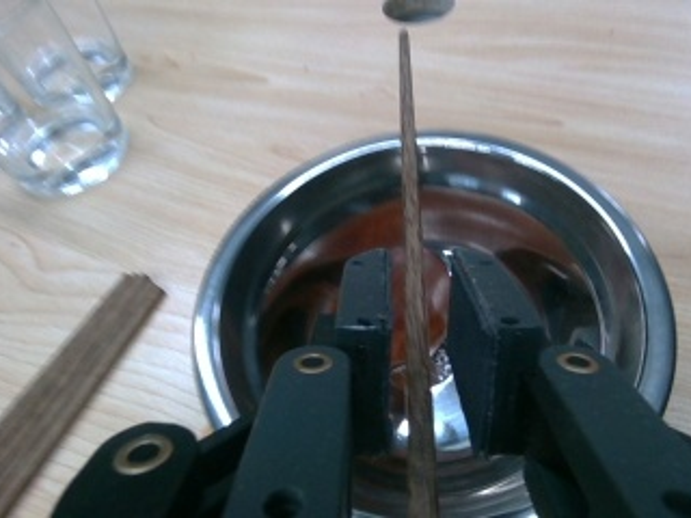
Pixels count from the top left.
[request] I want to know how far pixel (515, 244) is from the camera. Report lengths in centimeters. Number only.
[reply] 16.8
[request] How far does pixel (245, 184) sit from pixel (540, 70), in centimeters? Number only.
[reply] 17.8
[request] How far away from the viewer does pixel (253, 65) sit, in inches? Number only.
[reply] 12.1
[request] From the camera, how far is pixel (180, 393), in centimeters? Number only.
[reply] 18.6
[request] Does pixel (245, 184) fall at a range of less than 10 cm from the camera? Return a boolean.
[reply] False
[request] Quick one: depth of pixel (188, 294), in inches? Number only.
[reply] 8.4
